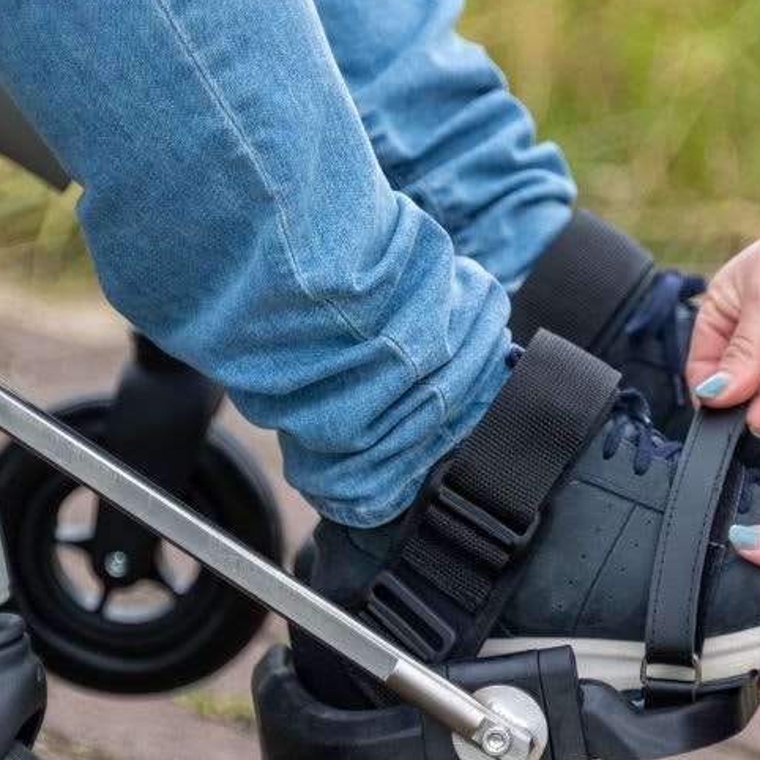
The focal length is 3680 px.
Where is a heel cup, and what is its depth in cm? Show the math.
Location: (428, 746)
Endpoints: (260, 733), (754, 710)
Span in the image = √((754 - 260)² + (733 - 710)²) = 495 px
Physical span ≈ 25.0 cm
Distance = focal length × physical span / span in the image = 3680 × 25.0 / 495 = 185.9 cm
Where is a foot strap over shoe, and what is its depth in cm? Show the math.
Location: (492, 503)
Endpoints: (404, 642), (584, 352)
Span in the image = √((584 - 404)² + (642 - 352)²) = 341 px
Physical span ≈ 17.1 cm
Distance = focal length × physical span / span in the image = 3680 × 17.1 / 341 = 184.5 cm
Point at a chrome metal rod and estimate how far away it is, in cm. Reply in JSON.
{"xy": [229, 558], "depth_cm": 183.4}
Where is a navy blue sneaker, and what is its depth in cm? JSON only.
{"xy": [656, 360], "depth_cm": 203.6}
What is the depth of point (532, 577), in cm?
187.4
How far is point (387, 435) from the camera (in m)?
1.83
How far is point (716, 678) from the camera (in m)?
1.86
